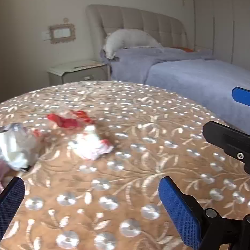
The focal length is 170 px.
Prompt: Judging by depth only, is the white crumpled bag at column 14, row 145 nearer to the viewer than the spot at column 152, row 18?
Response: yes

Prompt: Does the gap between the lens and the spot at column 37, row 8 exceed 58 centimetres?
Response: yes

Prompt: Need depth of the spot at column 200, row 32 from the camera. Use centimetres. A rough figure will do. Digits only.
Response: 282

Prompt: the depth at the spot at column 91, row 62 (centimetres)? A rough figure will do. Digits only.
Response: 149

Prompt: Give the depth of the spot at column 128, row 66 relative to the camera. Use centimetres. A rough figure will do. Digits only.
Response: 129

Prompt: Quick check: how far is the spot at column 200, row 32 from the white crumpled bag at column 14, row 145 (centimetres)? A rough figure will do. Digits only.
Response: 374

